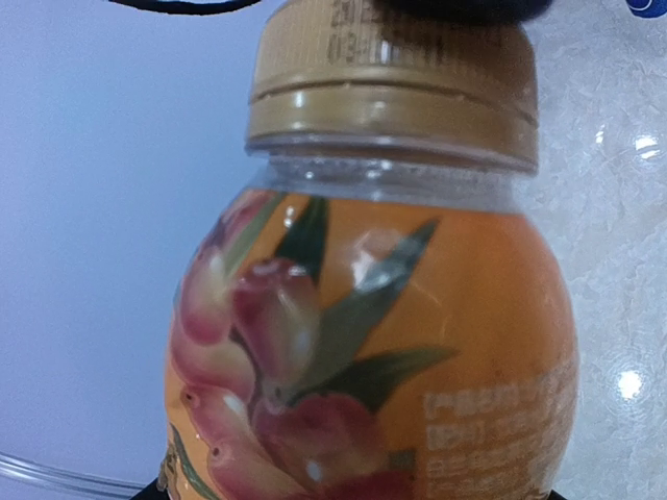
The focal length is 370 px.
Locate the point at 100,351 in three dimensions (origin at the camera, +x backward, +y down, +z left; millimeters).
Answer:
(-479, 157, 365)

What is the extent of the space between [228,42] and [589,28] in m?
0.585

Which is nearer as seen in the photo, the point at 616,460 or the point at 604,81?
the point at 616,460

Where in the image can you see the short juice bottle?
(396, 345)

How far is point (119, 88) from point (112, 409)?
1.709ft

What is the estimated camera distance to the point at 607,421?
0.808 feet

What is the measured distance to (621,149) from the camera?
0.981 ft

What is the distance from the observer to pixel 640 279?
259mm

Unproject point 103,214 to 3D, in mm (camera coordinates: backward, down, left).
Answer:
(-485, -56, 353)

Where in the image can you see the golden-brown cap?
[392,94]

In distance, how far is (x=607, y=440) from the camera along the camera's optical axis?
9.41 inches

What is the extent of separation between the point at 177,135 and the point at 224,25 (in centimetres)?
23.4

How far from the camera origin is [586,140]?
1.119ft

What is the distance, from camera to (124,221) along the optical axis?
0.503 m

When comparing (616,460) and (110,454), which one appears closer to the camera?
(616,460)

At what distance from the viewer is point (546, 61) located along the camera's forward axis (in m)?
0.406

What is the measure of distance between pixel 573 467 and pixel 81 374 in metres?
0.656

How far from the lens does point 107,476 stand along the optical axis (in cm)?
46.4

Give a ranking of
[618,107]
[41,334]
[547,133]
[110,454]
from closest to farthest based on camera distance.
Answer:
[618,107], [547,133], [41,334], [110,454]
